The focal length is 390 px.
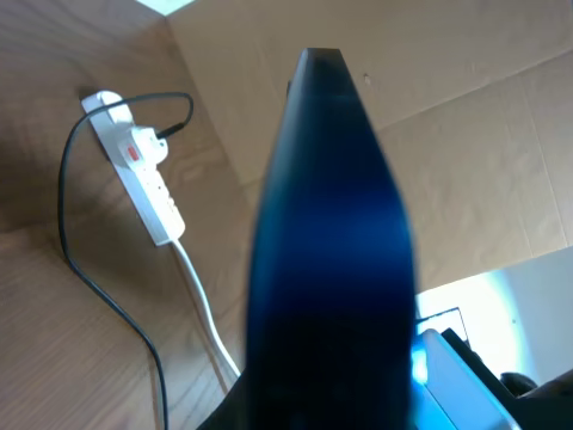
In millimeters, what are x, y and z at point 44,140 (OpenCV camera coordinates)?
(-249, -77, 414)

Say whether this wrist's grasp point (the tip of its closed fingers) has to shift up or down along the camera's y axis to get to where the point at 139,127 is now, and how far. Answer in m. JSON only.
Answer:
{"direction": "up", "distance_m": 0.143}

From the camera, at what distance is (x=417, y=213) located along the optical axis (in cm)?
87.6

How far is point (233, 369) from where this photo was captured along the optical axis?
0.60 metres

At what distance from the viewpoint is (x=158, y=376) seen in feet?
1.45

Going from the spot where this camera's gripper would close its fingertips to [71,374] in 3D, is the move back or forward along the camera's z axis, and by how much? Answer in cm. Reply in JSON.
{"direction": "forward", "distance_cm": 24.7}

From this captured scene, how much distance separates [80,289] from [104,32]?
425mm

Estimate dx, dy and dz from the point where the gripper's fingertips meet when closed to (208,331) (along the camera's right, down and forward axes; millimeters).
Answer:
(-118, 135, 476)

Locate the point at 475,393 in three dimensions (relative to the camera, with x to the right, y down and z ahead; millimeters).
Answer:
(54, 51, 106)

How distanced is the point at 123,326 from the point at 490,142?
2.534ft

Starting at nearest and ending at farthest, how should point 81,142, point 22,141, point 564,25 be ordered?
point 22,141, point 81,142, point 564,25

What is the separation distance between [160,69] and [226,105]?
0.18 meters

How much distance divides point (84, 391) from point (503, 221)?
83.8 cm

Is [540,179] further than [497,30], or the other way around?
[540,179]

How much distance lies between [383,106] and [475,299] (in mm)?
2937

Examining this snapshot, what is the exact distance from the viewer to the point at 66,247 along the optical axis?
385 mm

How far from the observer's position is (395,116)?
83.3cm

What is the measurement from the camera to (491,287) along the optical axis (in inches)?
125.10

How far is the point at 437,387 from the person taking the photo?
0.368ft

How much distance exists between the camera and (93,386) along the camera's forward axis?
359 mm

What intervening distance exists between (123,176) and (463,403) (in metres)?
0.48

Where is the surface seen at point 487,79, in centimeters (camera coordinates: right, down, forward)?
(41.8, -28.2, 77.6)

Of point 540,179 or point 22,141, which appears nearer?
point 22,141

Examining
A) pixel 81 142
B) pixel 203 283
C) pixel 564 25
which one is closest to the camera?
pixel 81 142

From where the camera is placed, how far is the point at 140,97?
60.6 cm

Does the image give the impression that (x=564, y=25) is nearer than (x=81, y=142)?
No

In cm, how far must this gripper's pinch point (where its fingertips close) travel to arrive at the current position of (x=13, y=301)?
31.7
